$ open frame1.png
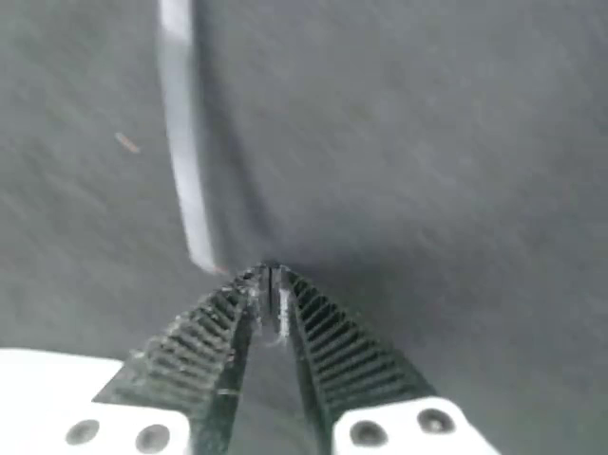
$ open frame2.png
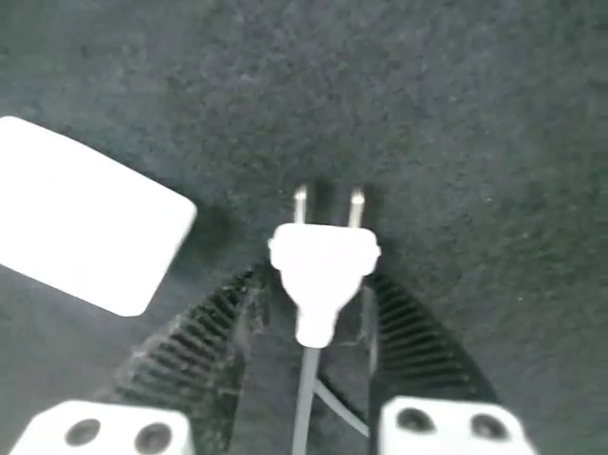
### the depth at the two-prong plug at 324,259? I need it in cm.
10.9 centimetres

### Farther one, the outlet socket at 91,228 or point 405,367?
the outlet socket at 91,228

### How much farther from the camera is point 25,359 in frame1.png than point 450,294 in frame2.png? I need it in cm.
2.6 centimetres

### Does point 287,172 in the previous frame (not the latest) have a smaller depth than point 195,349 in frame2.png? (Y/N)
N

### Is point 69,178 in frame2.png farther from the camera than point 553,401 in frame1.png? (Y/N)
N

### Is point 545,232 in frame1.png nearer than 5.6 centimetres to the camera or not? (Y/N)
N

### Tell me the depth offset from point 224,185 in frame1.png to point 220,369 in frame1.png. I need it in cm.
-3.0 centimetres

